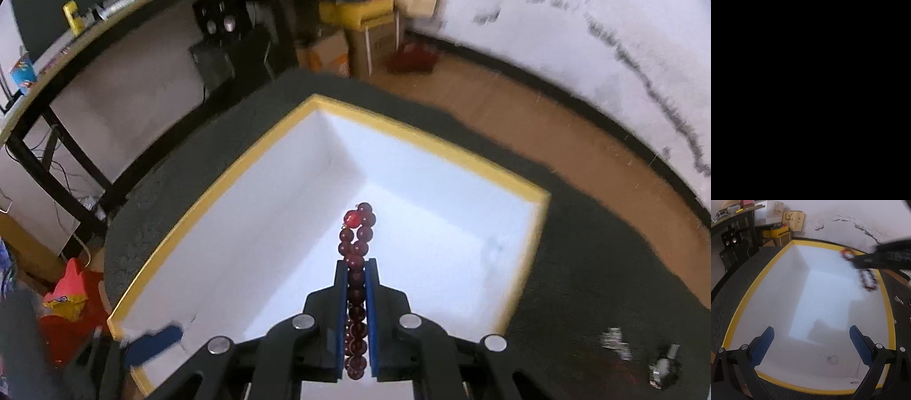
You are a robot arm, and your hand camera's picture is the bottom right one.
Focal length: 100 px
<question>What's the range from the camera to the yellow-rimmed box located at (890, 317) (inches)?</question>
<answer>Looks like 5 in.</answer>
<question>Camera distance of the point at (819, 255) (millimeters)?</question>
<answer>It's about 265 mm away.</answer>
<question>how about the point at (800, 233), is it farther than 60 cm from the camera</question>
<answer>Yes</answer>
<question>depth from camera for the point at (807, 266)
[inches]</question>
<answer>I'd say 12 in.</answer>
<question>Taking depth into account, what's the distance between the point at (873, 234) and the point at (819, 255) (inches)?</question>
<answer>It's about 56 in.</answer>
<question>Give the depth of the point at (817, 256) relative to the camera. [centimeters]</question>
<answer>27 cm from the camera.</answer>
